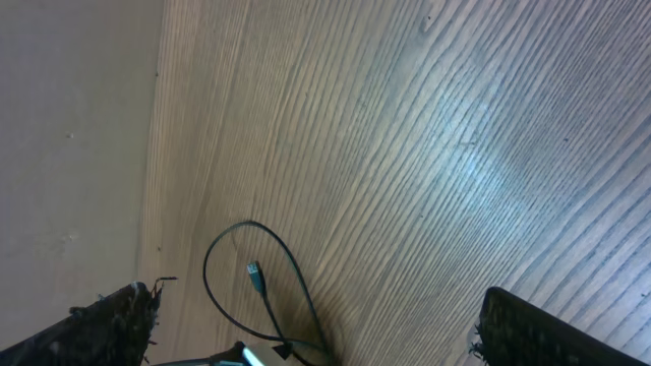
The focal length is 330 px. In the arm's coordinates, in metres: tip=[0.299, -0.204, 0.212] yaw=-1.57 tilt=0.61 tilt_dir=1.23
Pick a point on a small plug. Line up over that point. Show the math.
Small plug: at (255, 273)
Where the gripper would land: (471, 172)
Offset right in the picture ≈ -0.268 m
Offset up in the picture ≈ -0.181 m
Picture right, in the arm's axes = (cos(yaw), sin(yaw)) = (cos(-1.57), sin(-1.57)) = (0.001, -1.000)
Picture up, in the arm's axes = (-sin(yaw), cos(yaw)) = (1.000, 0.001)
Move = offset right × picture right + offset up × picture up = -0.268 × (0.001, -1.000) + (-0.181) × (1.000, 0.001) = (-0.181, 0.268) m
Target = tip + move = (0.299, -0.204) + (-0.181, 0.268) = (0.118, 0.064) m
Length of the move = √((-0.181)² + 0.268²) = 0.323 m
Already lined up (within 0.02 m)? 0.323 ≥ 0.02, so no
